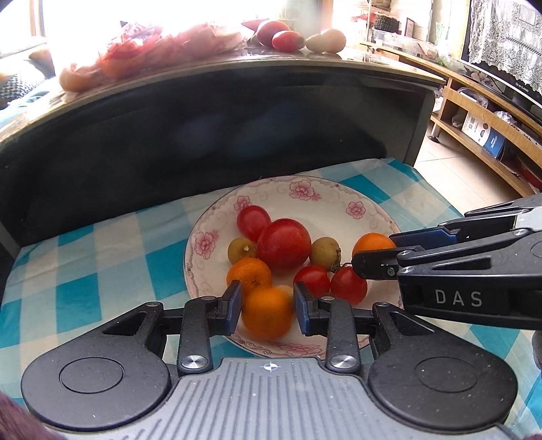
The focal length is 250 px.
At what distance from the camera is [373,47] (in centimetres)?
119.8

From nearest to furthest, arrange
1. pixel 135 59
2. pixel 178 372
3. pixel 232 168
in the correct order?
pixel 178 372 < pixel 135 59 < pixel 232 168

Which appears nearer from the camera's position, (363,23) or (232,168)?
(232,168)

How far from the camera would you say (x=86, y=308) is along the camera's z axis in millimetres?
176

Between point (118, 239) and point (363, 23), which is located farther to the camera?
point (363, 23)

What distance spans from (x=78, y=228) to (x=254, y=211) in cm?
21.5

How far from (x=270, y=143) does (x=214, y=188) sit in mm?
80

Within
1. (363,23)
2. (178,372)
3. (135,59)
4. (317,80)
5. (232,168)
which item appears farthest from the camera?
(363,23)

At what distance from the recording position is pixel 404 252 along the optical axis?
121mm

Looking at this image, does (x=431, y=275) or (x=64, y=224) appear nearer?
(x=431, y=275)

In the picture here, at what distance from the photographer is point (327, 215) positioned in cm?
24.4

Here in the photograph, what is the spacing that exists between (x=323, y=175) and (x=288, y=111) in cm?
9.6

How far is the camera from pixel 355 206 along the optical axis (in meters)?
0.235

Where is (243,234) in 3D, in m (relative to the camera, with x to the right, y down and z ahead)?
(-0.024, 0.003, 0.216)

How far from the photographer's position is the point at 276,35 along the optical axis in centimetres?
22.1

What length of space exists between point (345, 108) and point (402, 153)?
0.154 m

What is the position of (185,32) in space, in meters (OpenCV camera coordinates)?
(-0.080, -0.184, 0.171)

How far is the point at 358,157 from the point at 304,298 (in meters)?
0.270

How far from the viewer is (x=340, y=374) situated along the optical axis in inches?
2.32

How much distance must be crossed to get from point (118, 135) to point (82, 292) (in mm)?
151

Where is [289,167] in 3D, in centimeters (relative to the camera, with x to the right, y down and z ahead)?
(2.1, -7.6, 30.0)

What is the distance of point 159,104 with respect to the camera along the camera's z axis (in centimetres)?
18.7

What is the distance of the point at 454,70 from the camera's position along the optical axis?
87.8 centimetres
